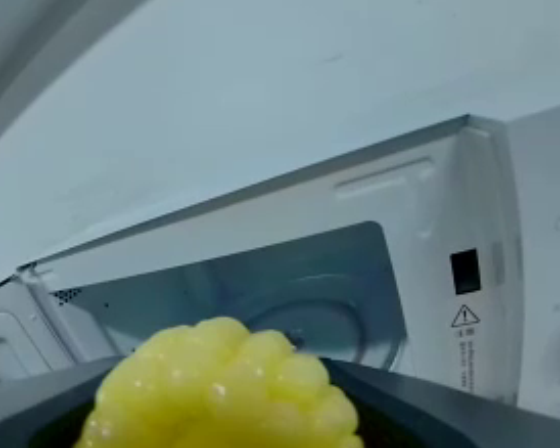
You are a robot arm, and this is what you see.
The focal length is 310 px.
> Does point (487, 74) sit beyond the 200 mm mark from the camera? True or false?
True
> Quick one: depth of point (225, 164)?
539 mm
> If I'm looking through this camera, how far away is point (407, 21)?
384 mm
